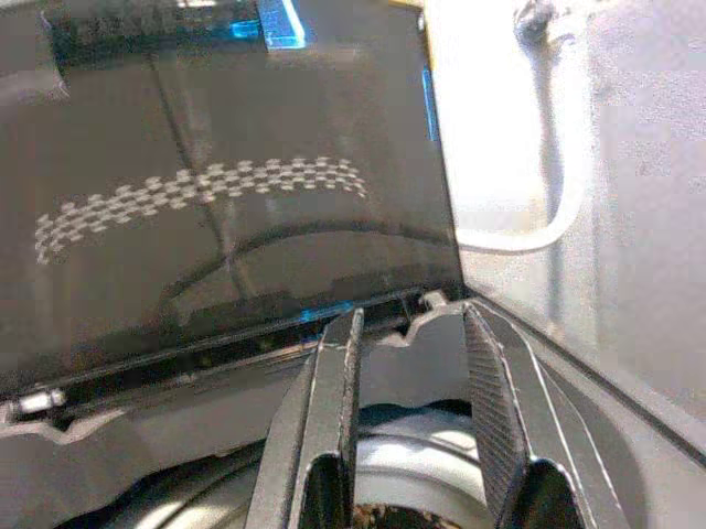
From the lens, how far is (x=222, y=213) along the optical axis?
1.066ft

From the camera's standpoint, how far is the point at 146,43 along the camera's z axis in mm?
283

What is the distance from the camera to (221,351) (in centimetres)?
35.2

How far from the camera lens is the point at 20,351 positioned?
0.32 m

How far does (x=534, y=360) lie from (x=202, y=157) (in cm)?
28.3

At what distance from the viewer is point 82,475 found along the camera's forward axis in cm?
33.5

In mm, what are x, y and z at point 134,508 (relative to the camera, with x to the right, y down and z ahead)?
(-181, 199, 362)

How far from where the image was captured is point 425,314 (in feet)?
1.16

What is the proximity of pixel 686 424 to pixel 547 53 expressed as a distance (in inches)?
20.23

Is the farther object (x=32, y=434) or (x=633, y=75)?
(x=633, y=75)

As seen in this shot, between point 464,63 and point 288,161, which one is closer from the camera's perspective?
point 288,161

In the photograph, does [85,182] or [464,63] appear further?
[464,63]

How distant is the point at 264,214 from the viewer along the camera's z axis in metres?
0.33

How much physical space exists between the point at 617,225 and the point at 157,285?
0.61 m

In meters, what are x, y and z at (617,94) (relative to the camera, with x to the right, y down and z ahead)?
(0.348, -0.227, 0.595)

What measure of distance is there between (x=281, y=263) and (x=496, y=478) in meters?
0.28

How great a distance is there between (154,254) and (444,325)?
0.22m

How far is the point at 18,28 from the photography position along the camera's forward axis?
0.26 metres

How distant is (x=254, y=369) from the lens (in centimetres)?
35.0

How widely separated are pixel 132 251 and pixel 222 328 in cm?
8.7

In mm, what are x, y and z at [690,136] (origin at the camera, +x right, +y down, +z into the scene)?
(389, -150, 520)
